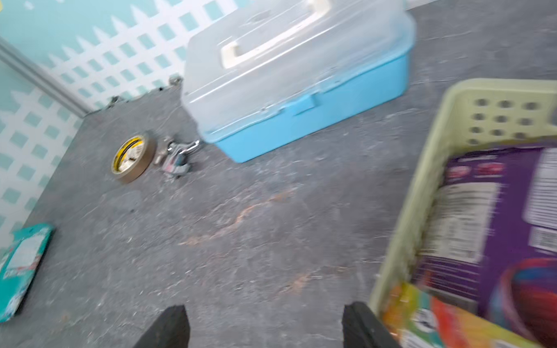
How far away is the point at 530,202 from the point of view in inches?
7.18

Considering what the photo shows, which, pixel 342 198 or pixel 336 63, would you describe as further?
pixel 342 198

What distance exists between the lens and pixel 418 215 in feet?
0.683

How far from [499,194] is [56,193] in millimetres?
780

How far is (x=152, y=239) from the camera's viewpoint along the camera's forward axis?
40.9 centimetres

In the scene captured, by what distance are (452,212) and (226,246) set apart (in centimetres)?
24.6

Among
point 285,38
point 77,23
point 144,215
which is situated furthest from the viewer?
point 77,23

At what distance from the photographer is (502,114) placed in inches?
8.92

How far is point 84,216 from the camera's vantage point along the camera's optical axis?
51.8 centimetres

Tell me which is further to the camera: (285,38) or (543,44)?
(543,44)

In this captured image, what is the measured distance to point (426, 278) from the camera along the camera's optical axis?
0.206 m

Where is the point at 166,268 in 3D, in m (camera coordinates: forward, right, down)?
(0.371, -0.154, 0.120)

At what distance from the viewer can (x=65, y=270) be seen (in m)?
0.461

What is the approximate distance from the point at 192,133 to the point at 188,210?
15.2cm

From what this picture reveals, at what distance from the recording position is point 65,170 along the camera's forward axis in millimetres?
646

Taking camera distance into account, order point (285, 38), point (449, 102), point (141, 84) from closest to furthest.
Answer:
1. point (449, 102)
2. point (285, 38)
3. point (141, 84)

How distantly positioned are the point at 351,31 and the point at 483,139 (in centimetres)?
15.2

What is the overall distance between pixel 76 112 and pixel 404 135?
86.8 centimetres

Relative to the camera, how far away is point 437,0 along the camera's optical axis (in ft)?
1.331

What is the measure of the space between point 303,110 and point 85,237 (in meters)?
0.448

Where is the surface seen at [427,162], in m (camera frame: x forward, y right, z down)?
(0.208, 0.108, -0.008)

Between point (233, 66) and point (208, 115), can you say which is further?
point (208, 115)

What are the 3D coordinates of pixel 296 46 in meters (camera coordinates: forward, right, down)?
(0.283, 0.017, -0.122)
